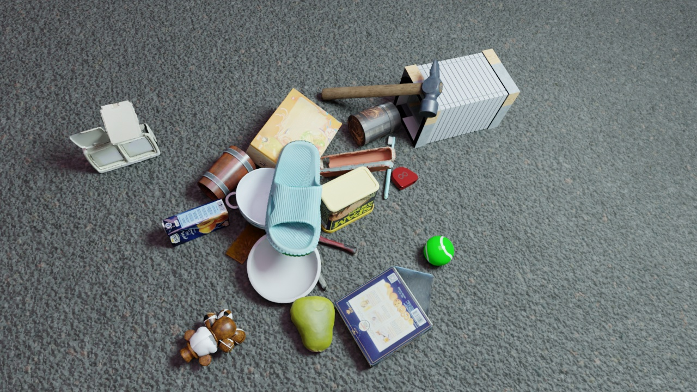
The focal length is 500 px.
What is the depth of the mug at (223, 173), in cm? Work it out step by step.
Endpoints: (246, 153), (206, 194)
Physical size ≈ 12.7 cm
Size in the image = √((246 - 206)² + (194 - 153)²) = 57 px
Depth = focal length × physical size / size in the image = 500 × 12.7 / 57 = 111.4 cm
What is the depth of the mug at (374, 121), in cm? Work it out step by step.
Endpoints: (349, 133), (399, 113)
Physical size ≈ 13.3 cm
Size in the image = √((399 - 349)² + (133 - 113)²) = 54 px
Depth = focal length × physical size / size in the image = 500 × 13.3 / 54 = 123.1 cm
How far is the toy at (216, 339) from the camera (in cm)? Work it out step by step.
Endpoints: (181, 357), (234, 322)
Physical size ≈ 12.1 cm
Size in the image = √((234 - 181)² + (357 - 322)²) = 64 px
Depth = focal length × physical size / size in the image = 500 × 12.1 / 64 = 94.5 cm
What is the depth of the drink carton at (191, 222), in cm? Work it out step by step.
Endpoints: (166, 233), (227, 211)
Physical size ≈ 13.7 cm
Size in the image = √((227 - 166)² + (233 - 211)²) = 65 px
Depth = focal length × physical size / size in the image = 500 × 13.7 / 65 = 105.4 cm
